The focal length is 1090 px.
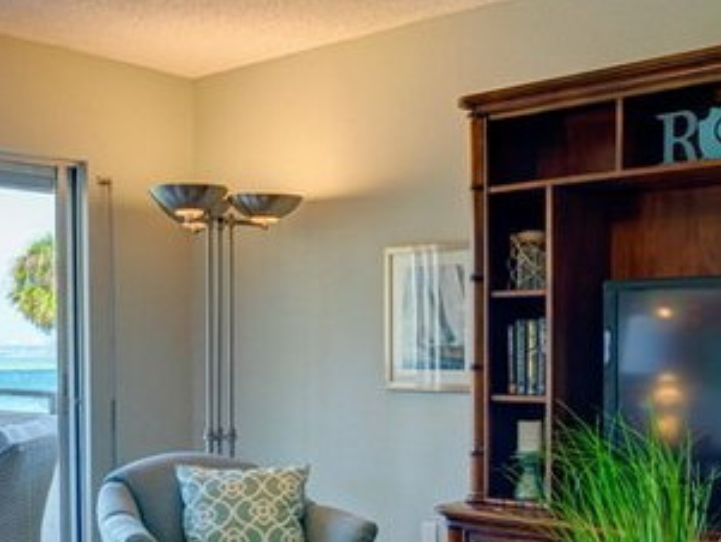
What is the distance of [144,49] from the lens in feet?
15.7

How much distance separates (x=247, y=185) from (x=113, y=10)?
3.68 ft

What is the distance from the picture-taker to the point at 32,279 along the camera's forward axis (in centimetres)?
478

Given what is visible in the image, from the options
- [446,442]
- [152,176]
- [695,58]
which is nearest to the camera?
[695,58]

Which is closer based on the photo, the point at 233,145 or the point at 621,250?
the point at 621,250

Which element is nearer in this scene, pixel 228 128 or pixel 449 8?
pixel 449 8

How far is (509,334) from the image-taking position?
3806mm

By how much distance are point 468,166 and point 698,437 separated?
1.39 metres

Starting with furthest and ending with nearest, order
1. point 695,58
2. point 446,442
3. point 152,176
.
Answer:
point 152,176
point 446,442
point 695,58

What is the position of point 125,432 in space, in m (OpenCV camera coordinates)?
(-1.08, 0.74, 4.91)

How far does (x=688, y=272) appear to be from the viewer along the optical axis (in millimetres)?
3676

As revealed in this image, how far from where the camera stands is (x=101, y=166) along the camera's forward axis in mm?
4902

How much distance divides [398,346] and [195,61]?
5.36ft

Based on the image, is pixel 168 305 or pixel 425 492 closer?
pixel 425 492

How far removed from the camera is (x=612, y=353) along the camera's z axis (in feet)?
11.6

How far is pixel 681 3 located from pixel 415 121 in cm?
110

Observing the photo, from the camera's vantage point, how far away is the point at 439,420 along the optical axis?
4.35 meters

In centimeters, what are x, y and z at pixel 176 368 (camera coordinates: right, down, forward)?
(-88, 47, 515)

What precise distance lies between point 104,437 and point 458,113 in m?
2.09

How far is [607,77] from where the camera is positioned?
349 cm

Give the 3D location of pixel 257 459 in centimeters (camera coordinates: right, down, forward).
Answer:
(-48, 87, 498)

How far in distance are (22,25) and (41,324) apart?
1280 millimetres

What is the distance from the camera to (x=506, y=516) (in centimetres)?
349
